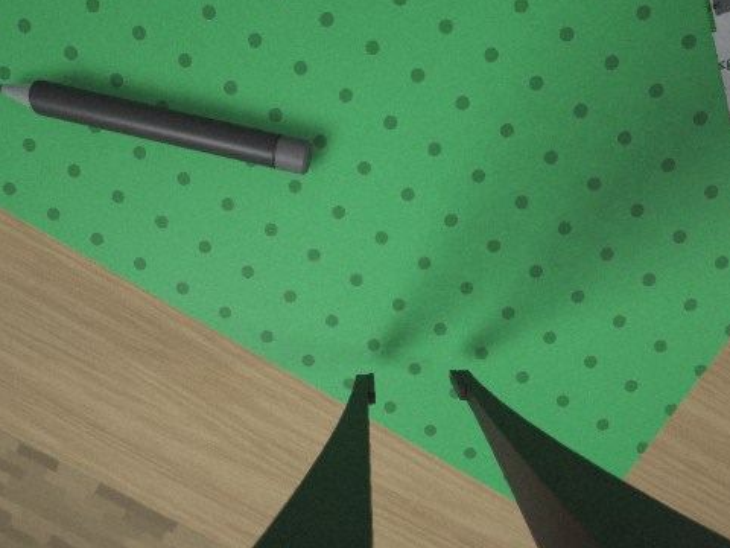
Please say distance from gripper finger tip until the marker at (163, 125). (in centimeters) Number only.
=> 13.0
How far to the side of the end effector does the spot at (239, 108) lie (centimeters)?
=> 6.6 to the left
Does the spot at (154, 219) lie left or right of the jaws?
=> left
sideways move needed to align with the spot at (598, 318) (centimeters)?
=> 7.5 to the right
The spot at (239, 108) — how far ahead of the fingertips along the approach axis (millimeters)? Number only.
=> 7
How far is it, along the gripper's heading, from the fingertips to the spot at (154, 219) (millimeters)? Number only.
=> 11
